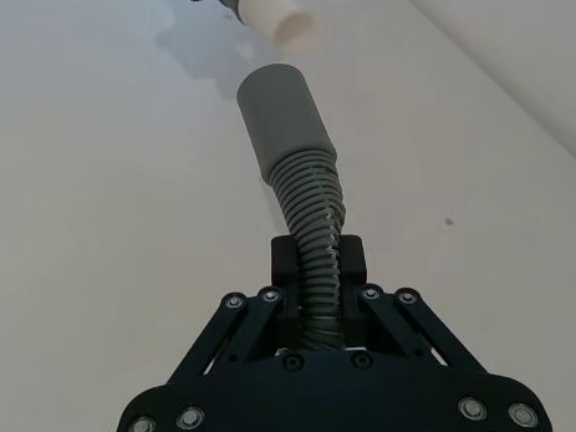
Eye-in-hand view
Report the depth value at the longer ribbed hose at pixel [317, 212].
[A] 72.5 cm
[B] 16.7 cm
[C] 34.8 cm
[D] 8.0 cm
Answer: [B] 16.7 cm
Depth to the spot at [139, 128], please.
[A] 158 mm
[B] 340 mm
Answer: [B] 340 mm
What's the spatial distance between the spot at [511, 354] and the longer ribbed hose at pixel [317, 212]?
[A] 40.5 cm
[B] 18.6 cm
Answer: [B] 18.6 cm
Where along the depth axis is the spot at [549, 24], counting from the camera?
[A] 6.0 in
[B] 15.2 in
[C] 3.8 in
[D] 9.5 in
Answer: [B] 15.2 in
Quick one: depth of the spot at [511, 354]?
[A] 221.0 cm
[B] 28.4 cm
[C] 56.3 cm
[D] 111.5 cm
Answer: [B] 28.4 cm
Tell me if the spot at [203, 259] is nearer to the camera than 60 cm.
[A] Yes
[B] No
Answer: [A] Yes
